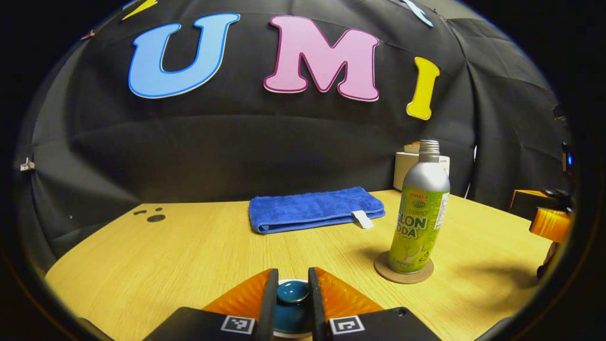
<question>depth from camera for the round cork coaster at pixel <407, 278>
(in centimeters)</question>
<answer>18.3cm.</answer>
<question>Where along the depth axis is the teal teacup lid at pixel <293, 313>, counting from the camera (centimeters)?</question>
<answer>8.5cm.</answer>
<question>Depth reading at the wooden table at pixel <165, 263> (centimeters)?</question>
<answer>20.0cm.</answer>
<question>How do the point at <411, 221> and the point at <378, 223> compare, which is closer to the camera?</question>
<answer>The point at <411, 221>.</answer>
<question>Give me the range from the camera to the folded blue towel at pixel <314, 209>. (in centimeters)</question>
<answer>41.6cm.</answer>
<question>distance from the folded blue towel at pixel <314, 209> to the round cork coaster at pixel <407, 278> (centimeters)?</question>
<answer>26.6cm.</answer>
